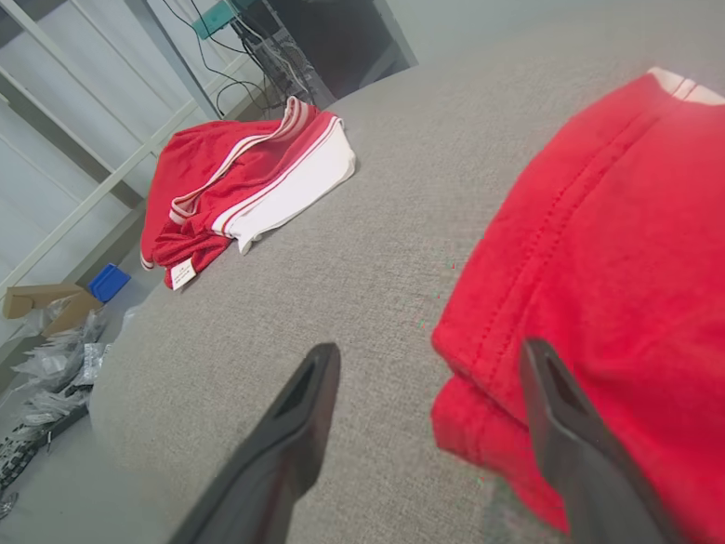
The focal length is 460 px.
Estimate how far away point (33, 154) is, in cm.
218.9
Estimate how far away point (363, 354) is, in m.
0.23
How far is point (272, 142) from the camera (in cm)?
45.7
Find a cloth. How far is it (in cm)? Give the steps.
Pixel: (244, 172)
Opposite edges: (145, 223), (343, 132)
Size in pixels = sqrt((343 - 145)**2 + (223 - 132)**2) = 218 px
Real size ~ 21.1 cm
Depth = focal length * real size / size in pixels = 460 * 21.1 / 218 = 44.5 cm
